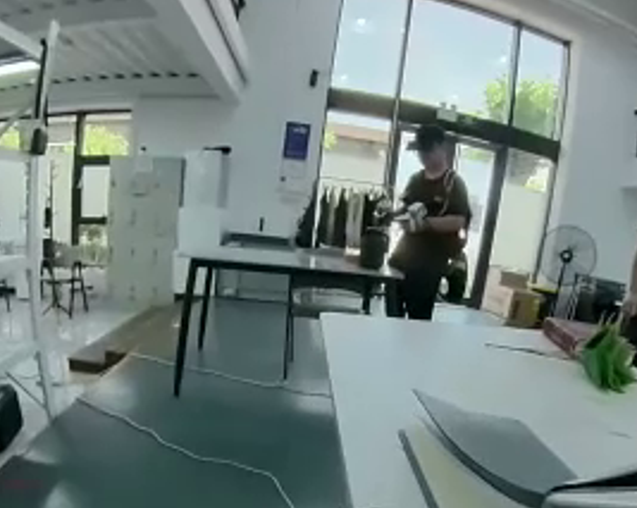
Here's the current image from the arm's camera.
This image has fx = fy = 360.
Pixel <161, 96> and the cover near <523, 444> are 5.39 meters apart.
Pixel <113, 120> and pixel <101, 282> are 2.23 meters apart.
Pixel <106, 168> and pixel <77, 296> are 1.80 meters apart.
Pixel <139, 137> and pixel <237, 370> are 3.76 meters apart.
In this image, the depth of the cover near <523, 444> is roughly 0.31 meters.
